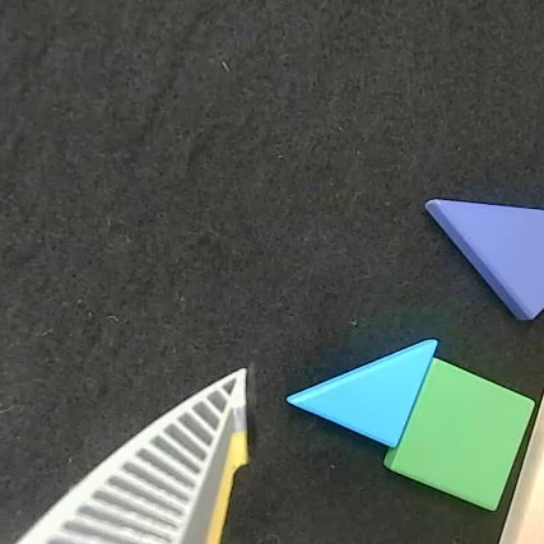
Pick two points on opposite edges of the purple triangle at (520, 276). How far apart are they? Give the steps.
Physical size ≈ 3.3 cm
Opposite edges: (517, 317), (527, 208)
Apparent size = √((527 − 517)² + (317 − 208)²) = 109 px
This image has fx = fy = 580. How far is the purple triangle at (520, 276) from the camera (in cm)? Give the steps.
Distance from the camera = focal length × physical size ÷ apparent size = 580 × 3.3 ÷ 109 = 17.6 cm
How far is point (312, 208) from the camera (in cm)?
17.2
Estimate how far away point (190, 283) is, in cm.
16.6
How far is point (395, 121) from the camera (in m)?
0.177
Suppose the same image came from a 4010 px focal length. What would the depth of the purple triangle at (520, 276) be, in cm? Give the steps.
Distance from the camera = focal length × physical size ÷ apparent size = 4010 × 3.3 ÷ 109 = 121.4 cm
